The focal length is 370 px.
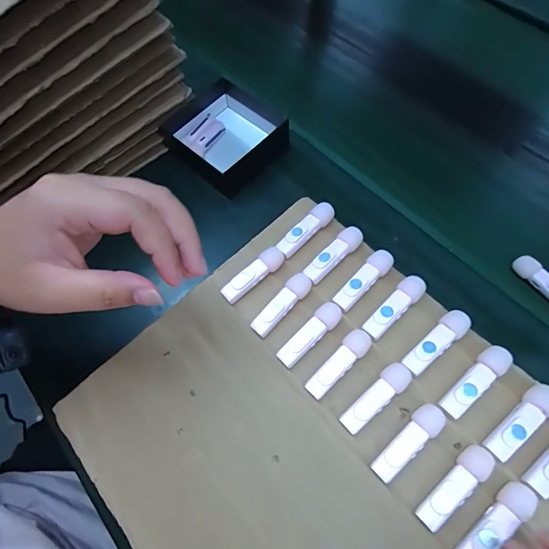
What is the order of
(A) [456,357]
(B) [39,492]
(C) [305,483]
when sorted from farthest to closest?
(B) [39,492] > (A) [456,357] > (C) [305,483]

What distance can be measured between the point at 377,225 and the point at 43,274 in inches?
13.04

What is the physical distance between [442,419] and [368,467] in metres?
0.06

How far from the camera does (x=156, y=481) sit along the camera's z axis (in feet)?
0.89

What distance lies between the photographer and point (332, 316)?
1.009 feet

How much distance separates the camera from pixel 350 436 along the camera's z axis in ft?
0.91

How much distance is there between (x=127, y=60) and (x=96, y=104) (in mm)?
52

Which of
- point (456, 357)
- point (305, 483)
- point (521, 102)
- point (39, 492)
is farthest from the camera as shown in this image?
point (521, 102)

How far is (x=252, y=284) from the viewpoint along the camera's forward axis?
323mm

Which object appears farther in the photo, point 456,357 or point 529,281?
point 529,281

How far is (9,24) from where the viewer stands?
0.26 m

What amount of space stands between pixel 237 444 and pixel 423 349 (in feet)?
0.53

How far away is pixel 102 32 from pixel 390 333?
1.173 feet

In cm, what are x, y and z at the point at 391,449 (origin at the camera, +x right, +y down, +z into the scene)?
(8.2, 12.4, 26.6)

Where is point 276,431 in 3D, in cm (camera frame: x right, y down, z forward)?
(0.1, 12.1, 28.3)

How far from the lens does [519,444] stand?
0.26 meters

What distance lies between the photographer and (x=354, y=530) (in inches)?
10.06

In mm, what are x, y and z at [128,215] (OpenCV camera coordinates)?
(-71, -28, 172)

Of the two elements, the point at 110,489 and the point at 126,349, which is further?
the point at 126,349

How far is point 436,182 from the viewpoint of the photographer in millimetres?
830

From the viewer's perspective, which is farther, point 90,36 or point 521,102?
point 521,102

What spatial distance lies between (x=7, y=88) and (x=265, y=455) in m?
0.36

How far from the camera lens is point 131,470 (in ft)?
0.90
